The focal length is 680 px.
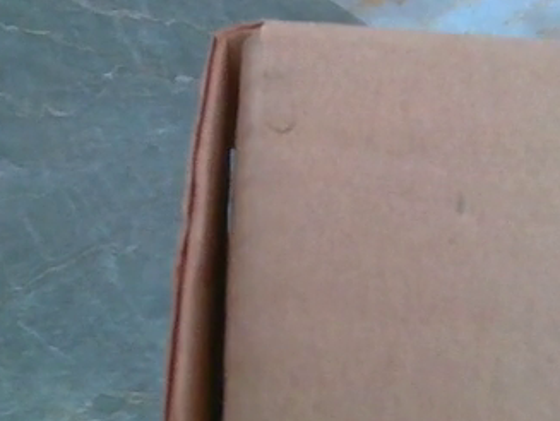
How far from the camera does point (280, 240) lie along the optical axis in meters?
0.049

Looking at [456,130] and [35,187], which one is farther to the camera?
[35,187]

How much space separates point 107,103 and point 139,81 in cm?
3.0

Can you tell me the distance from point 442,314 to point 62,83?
285 millimetres

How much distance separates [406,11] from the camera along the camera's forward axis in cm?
60.2

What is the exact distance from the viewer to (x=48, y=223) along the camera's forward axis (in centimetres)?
27.0

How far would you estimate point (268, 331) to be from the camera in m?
0.048

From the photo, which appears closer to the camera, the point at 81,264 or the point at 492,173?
the point at 492,173

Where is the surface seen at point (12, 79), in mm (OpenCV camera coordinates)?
(-115, -57, 281)

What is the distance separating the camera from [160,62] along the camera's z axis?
0.363 metres

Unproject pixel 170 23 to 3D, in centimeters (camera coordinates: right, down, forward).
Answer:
(-6.3, -10.8, 38.3)

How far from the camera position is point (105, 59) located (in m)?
0.330

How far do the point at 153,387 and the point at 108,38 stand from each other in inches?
6.91

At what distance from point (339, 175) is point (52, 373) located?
0.226 m

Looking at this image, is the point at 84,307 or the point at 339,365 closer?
the point at 339,365

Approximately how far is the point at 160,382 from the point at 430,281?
0.252m

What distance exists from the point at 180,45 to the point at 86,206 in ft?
0.446

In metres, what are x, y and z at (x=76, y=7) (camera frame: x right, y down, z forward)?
(-0.102, -0.101, 0.327)

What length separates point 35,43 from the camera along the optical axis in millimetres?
298

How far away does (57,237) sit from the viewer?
270 millimetres

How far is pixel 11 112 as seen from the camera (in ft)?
0.901
